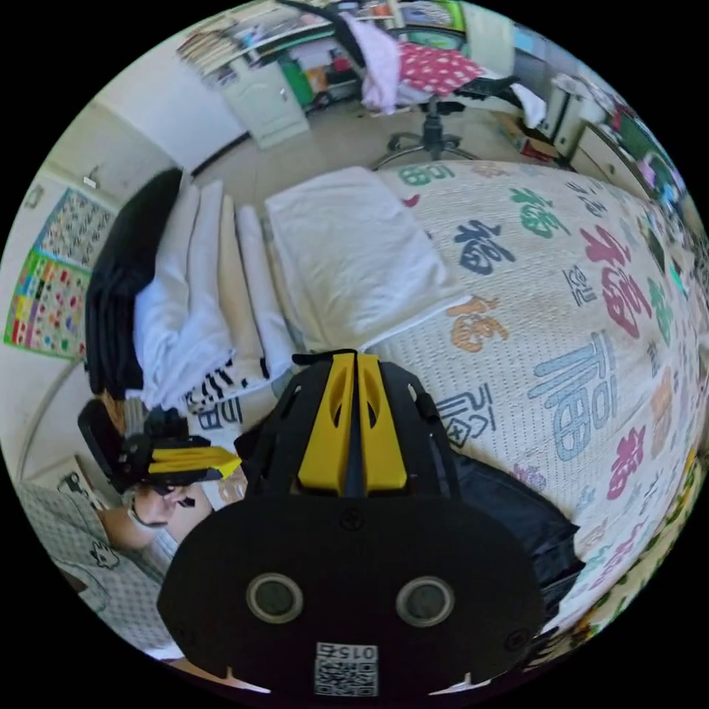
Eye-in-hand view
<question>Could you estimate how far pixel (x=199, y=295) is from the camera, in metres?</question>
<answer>0.145 metres</answer>
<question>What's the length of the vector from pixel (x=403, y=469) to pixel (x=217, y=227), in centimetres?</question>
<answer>28.9 centimetres</answer>
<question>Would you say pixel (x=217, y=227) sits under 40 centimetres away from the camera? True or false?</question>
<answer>True</answer>
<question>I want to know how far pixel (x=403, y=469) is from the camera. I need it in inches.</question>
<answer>2.4 inches</answer>
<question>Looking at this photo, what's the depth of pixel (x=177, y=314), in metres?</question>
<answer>0.127 metres</answer>
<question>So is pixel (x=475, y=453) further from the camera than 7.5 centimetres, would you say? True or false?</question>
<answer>True</answer>
